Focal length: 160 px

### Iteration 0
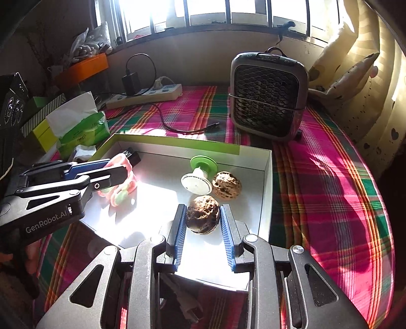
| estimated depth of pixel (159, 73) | 49.4 cm. |

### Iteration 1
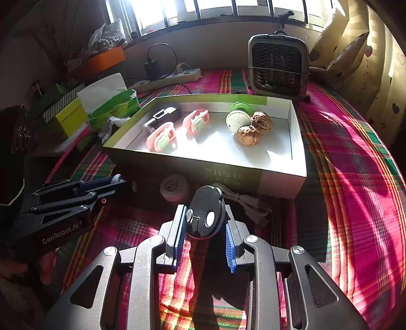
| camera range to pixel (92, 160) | 24.1 cm. |
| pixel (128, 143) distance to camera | 23.1 cm. |
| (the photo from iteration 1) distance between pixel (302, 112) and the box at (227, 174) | 21.0 cm. |
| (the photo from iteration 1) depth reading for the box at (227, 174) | 13.4 cm. |
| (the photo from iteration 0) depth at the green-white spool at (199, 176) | 15.4 cm. |
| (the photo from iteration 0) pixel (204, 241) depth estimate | 13.9 cm. |
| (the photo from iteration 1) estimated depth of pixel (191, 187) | 15.8 cm. |
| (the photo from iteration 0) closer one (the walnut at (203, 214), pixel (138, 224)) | The walnut at (203, 214). |
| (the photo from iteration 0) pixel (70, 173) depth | 11.3 cm. |
